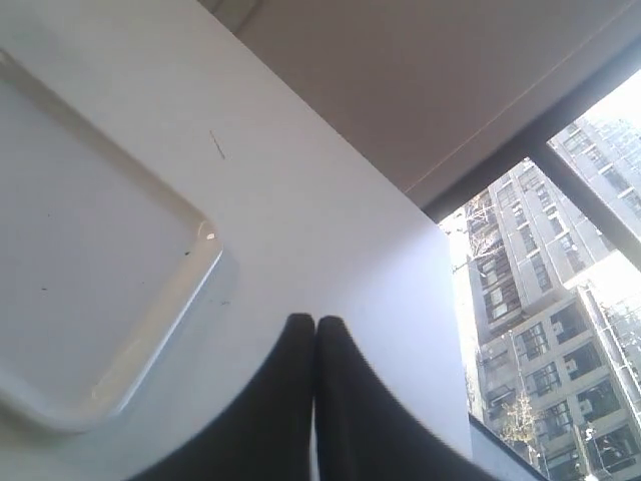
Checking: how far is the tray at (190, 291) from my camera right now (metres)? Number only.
0.332
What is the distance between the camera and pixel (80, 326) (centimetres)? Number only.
26.6
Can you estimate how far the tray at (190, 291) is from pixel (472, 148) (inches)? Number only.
29.2
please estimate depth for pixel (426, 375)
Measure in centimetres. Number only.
45.7
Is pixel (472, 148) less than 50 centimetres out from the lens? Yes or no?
No.
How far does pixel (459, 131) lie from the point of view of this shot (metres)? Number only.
0.922
